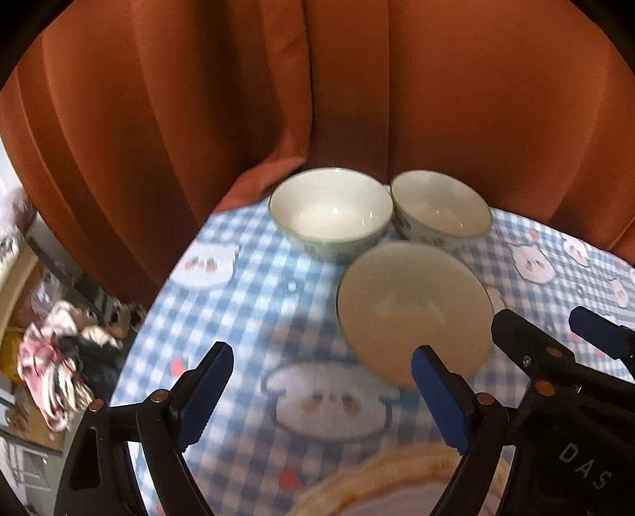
Prompt: The spot at (176, 337) is how far from the camera?
1) 22.8 cm 2) 13.6 cm
Response: 1

Prompt: Tell me how far into the scene the spot at (158, 131) sits, measured from the camera.
1) 28.7 cm 2) 13.2 cm 3) 62.4 cm 4) 135.7 cm
Response: 1

Prompt: depth of the spot at (220, 330)
1) 23.3 cm 2) 42.7 cm
Response: 1

